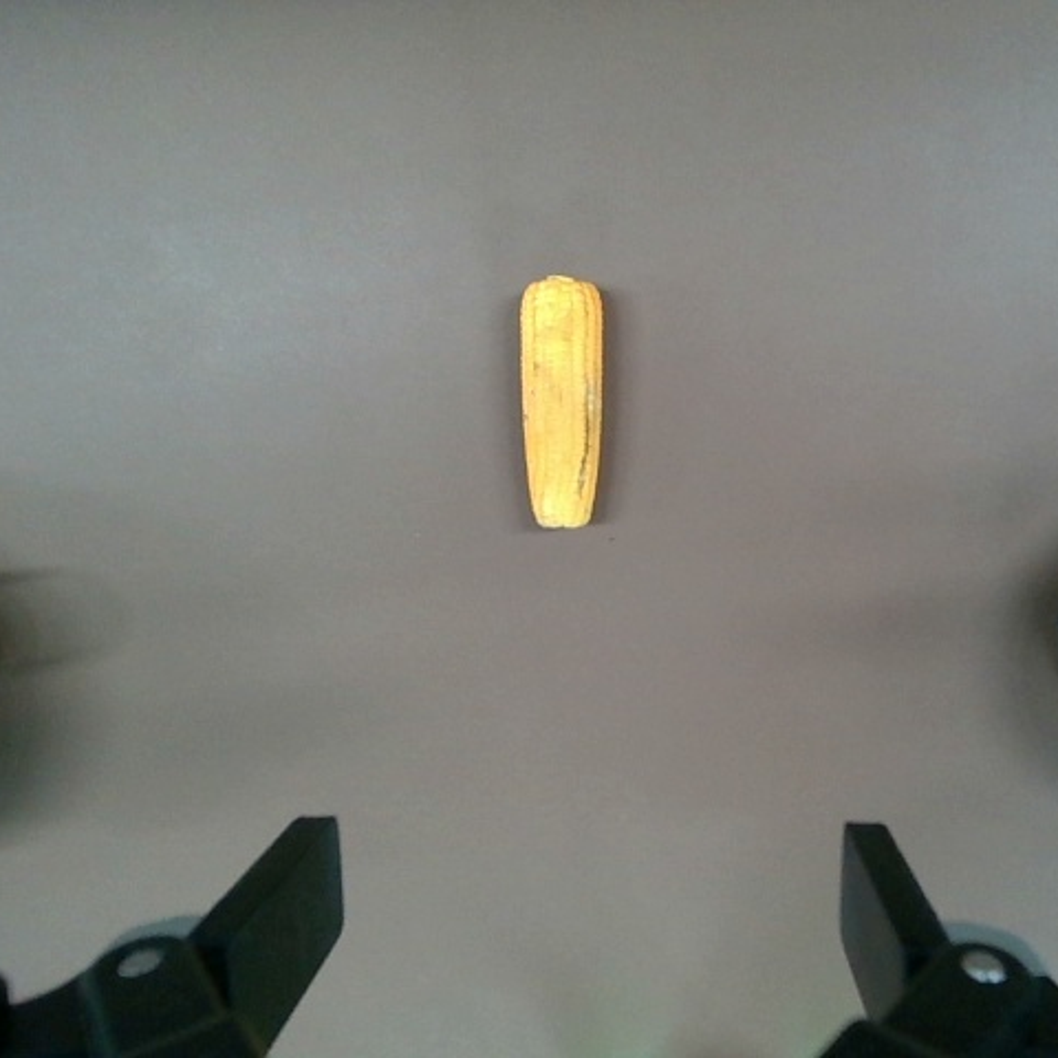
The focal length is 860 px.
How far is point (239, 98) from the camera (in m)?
0.519
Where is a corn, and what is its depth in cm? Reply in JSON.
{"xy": [558, 307], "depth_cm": 50.6}
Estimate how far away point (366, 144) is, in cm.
52.5
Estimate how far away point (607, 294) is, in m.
0.547
